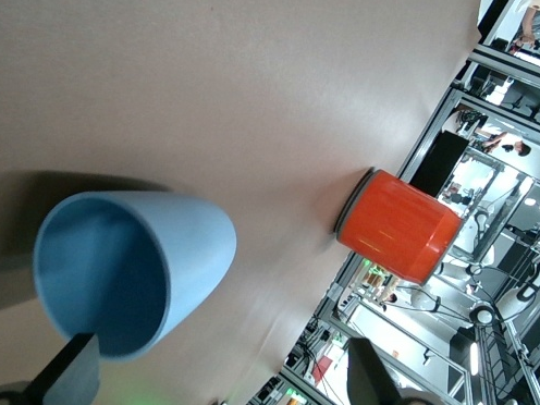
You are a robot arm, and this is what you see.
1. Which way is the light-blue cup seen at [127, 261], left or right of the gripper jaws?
left
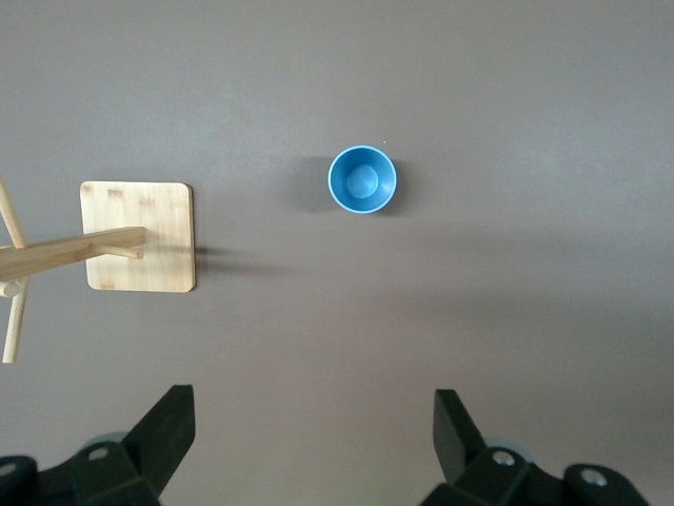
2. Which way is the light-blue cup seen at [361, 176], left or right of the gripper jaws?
right
